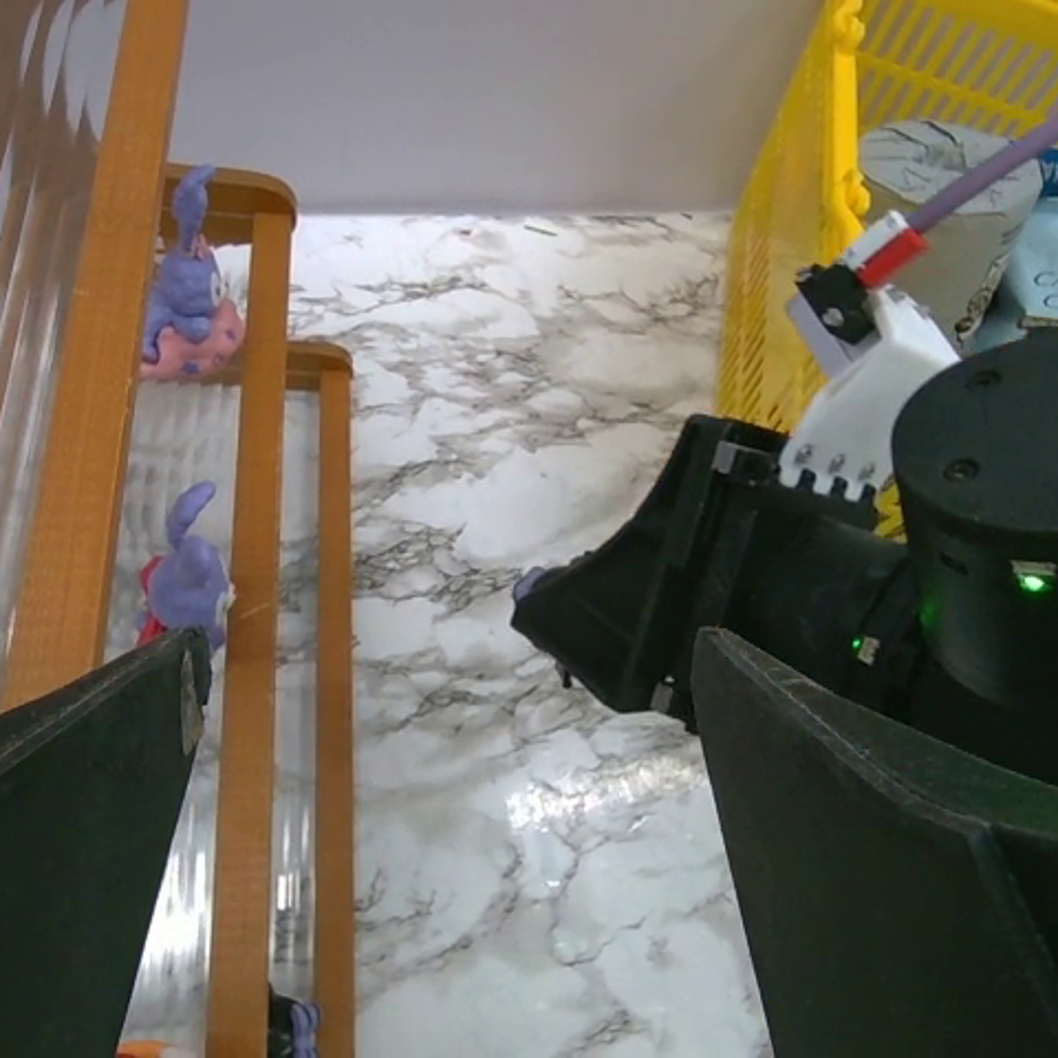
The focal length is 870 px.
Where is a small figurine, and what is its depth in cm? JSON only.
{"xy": [192, 320], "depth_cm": 38.0}
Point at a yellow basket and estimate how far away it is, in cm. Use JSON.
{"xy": [986, 65], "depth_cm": 63.9}
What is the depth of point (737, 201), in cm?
77.7
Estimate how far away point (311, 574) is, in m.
0.541
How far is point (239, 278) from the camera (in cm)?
45.4
